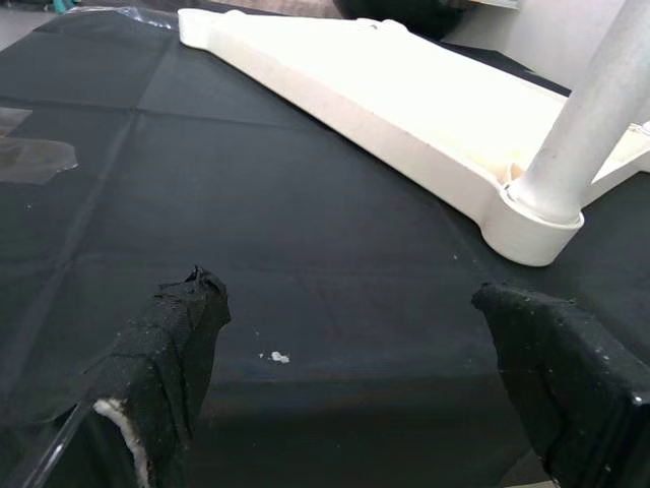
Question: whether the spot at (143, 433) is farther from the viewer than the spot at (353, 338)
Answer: Nope.

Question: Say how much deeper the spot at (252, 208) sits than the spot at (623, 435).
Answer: 20.0 cm.

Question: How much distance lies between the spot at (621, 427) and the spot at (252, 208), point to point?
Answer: 22.5 cm.

